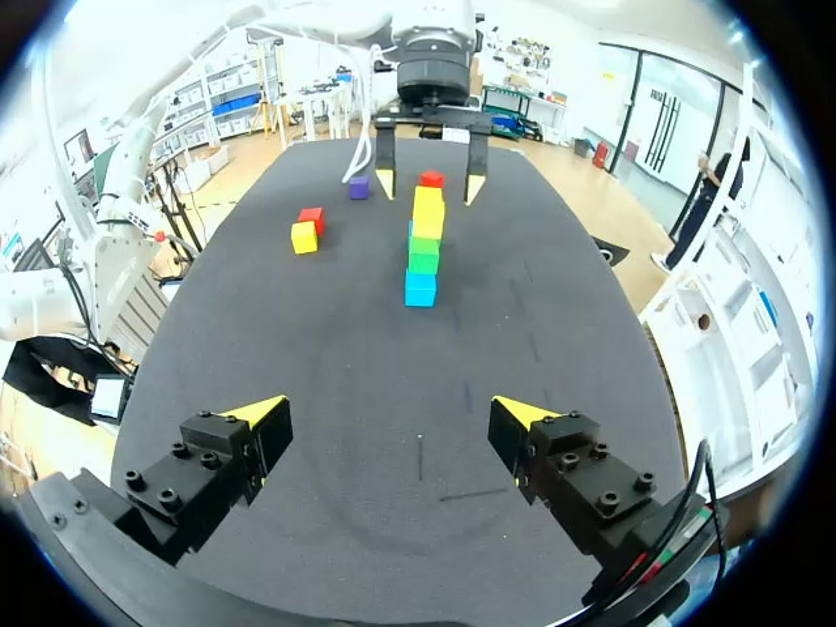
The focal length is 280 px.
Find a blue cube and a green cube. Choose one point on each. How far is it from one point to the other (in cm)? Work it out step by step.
Blue cube: pixel (419, 294), depth ≈ 29.0 cm
Green cube: pixel (422, 248), depth ≈ 26.9 cm
Difference across the image ≈ 4.5 cm
Depth difference = 29.0 - 26.9 = 2.1 cm
Distance = sqrt(difference across the image^2 + depth difference^2) = sqrt(4.5^2 + 2.1^2) = 5.0 cm
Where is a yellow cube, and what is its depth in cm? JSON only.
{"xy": [303, 231], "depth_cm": 33.6}
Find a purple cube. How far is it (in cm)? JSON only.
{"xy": [358, 186], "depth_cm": 42.8}
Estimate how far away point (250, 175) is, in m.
2.26
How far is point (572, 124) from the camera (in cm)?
331.0
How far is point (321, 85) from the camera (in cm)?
194.7
